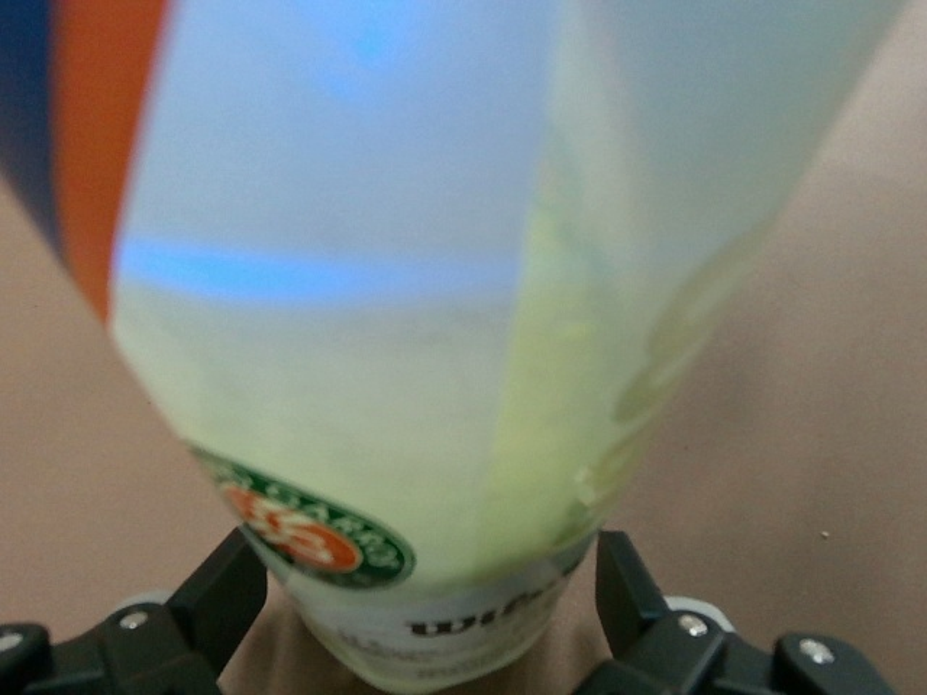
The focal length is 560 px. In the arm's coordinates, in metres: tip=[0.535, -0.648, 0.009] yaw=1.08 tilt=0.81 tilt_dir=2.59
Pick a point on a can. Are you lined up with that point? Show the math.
Can: pixel (435, 362)
Where the gripper would land if lowered straight down: (432, 565)
Error right in the picture ≈ 0.002 m
Error up in the picture ≈ -0.016 m, ignoring height (the point only appears above the landing spot because of the viewpoint)
Picture right, in the arm's axes = (cos(yaw), sin(yaw)) = (cos(1.08), sin(1.08)) = (0.471, 0.882)
Picture up, in the arm's axes = (-sin(yaw), cos(yaw)) = (-0.882, 0.471)
Move = error right × picture right + error up × picture up = 0.002 × (0.471, 0.882) + (-0.016) × (-0.882, 0.471) = (0.015, -0.006) m
Target = tip + move = (0.535, -0.648) + (0.015, -0.006) = (0.550, -0.654) m
Length of the move = √(0.015² + (-0.006)²) = 0.016 m
Lined up (within 0.02 m)? 0.016 < 0.02, so yes
